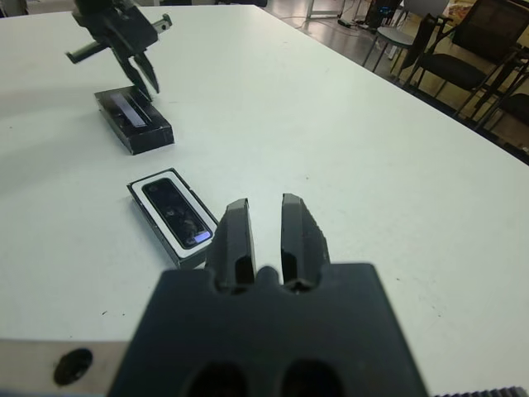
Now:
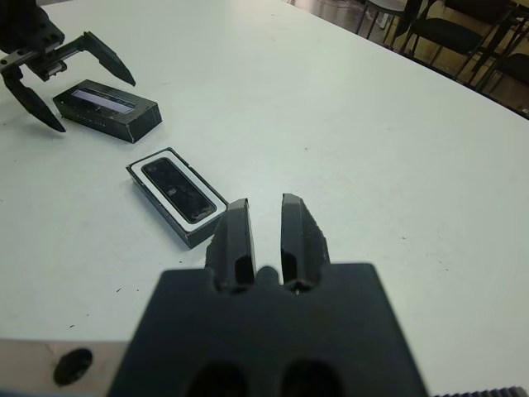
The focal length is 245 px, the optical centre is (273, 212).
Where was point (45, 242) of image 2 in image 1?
[36, 255]
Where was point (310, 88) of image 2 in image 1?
[315, 118]
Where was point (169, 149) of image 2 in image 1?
[171, 169]
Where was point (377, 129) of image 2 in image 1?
[378, 164]
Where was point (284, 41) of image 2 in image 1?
[294, 70]
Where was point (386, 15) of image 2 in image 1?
[394, 47]
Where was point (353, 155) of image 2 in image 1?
[353, 188]
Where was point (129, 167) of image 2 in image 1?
[130, 185]
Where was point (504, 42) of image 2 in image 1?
[508, 82]
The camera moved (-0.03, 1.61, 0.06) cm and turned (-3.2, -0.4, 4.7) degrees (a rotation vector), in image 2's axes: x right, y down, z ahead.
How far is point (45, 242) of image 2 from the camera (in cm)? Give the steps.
Match in image 1: (36, 255)
Lens distortion: small
With the camera's turn undone = (36, 255) rotated by (3.2, 0.4, -4.7) degrees = (45, 260)
Parallax in y = 260 - 242 = 18 px
Pixels from centre = 260 - 212 = 48 px
Depth = (focal length * move down - pixels from centre * move ahead) / parallax = (245 * 1.61 - 48 * 0.06) / 18 = (394.45 - 2.88) / 18 = 391.57 / 18 = 21.8 cm
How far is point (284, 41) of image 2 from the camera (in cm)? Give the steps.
Match in image 1: (294, 70)
Lens distortion: small
With the camera's turn undone = (294, 70) rotated by (3.2, 0.4, -4.7) degrees = (284, 50)
Parallax in y = 50 - 41 = 9 px, too small to triangulate
Depth by eye ~ 51.2 cm
